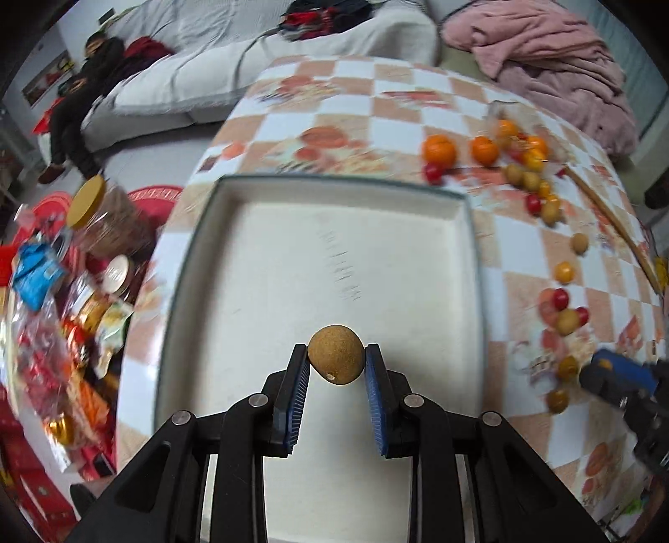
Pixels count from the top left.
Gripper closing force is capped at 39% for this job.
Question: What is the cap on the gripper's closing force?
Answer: The gripper's closing force is capped at 39%.

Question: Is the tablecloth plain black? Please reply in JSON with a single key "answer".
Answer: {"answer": "no"}

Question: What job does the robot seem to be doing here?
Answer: It seems to be picking up small fruit and moving it over or into the tray.

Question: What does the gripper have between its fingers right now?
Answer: It is holding a small, round, brown fruit that looks like a longan.

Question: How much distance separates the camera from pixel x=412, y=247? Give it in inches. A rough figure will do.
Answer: 8 inches.

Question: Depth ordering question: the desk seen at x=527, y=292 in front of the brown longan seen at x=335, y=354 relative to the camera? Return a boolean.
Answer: False

